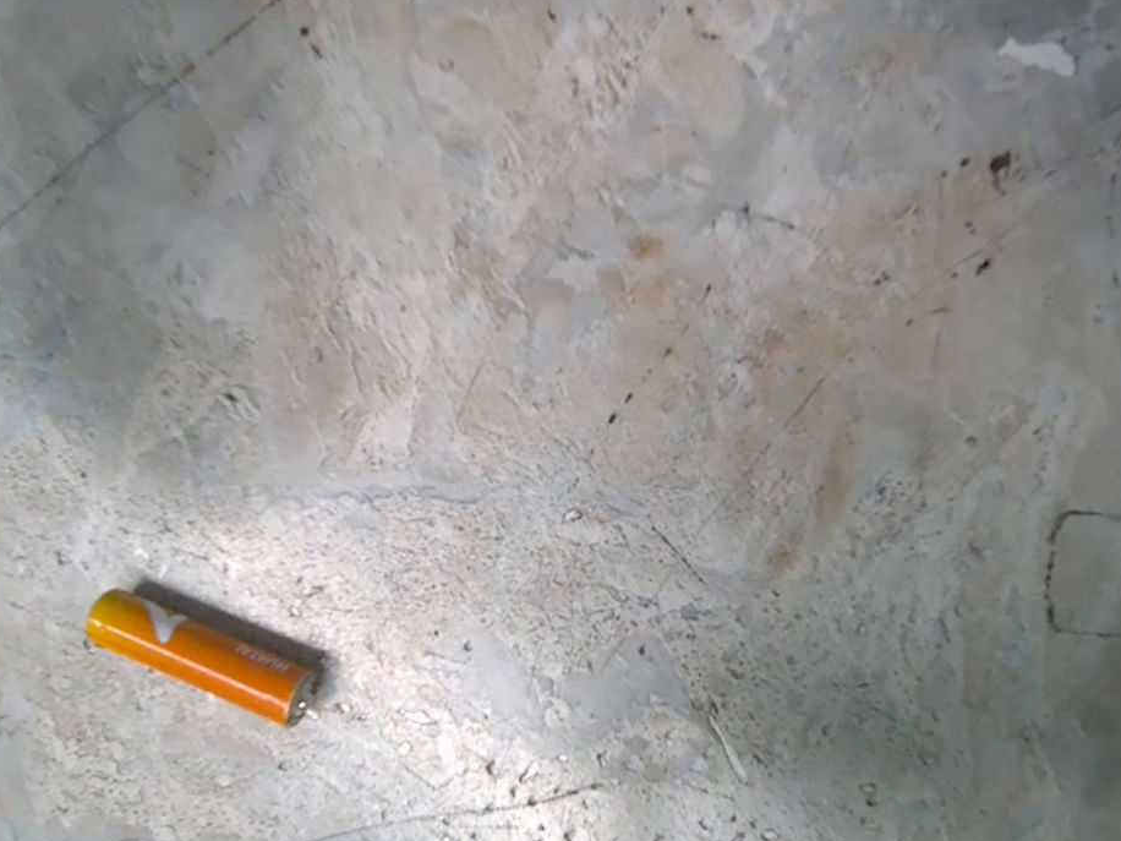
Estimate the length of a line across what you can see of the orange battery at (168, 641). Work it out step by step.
Real size ≈ 4.4 cm
Opposite edges: (91, 608), (307, 701)
Size in pixels = √((307 - 91)² + (701 - 608)²) = 235 px
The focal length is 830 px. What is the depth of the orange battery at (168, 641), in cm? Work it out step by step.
Depth = focal length × real size / size in pixels = 830 × 4.4 / 235 = 15.5 cm
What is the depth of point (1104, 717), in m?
0.134
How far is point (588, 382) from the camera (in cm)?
14.4
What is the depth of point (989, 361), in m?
0.133
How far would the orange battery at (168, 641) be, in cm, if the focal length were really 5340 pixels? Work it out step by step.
Depth = focal length × real size / size in pixels = 5340 × 4.4 / 235 = 100.0 cm
